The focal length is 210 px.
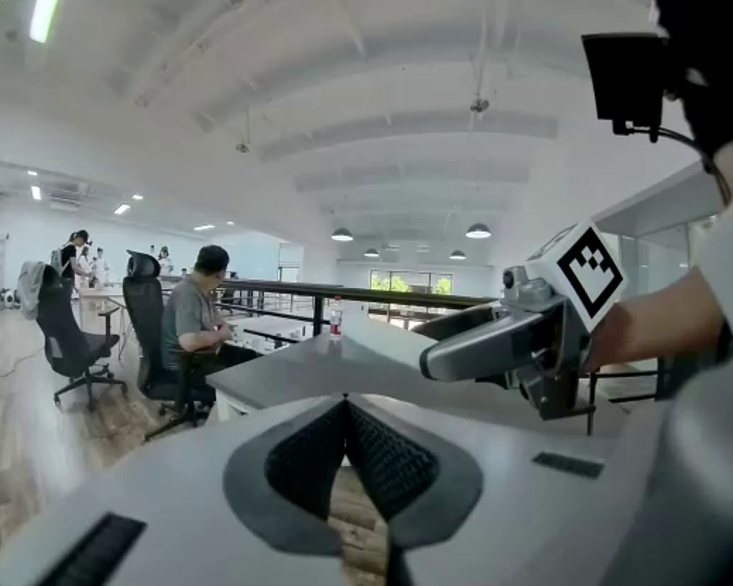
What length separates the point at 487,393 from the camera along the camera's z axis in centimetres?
61.1

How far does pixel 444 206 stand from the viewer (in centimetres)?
551.5

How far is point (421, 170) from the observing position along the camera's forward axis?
432.0 cm

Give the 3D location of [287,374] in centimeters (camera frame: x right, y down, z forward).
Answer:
(-25.4, 27.1, 63.7)

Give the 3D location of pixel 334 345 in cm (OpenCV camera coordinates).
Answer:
(-16.0, 26.3, 103.6)

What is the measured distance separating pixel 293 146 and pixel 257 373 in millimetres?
4550

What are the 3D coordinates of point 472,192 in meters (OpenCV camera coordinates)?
(2.637, -2.430, 4.713)

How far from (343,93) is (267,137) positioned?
178.7 centimetres

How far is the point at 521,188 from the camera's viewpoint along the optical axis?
13.511ft

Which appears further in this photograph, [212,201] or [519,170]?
[519,170]

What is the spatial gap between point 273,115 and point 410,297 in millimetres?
3707

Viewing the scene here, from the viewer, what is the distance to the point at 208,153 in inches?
109.32

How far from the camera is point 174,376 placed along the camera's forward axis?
0.902 m

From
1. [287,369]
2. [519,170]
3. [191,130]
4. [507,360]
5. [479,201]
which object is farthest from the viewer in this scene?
[479,201]

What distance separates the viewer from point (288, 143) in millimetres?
3578

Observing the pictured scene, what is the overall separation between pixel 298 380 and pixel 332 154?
182.82 inches

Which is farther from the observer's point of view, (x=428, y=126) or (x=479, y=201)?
(x=479, y=201)

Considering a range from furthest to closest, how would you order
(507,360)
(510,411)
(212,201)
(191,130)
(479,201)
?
(479,201)
(212,201)
(191,130)
(510,411)
(507,360)

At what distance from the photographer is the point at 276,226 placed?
4931mm

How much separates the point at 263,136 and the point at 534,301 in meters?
4.718

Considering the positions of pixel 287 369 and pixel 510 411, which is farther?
pixel 287 369

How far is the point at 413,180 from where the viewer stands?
15.043ft

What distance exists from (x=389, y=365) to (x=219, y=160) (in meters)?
4.552
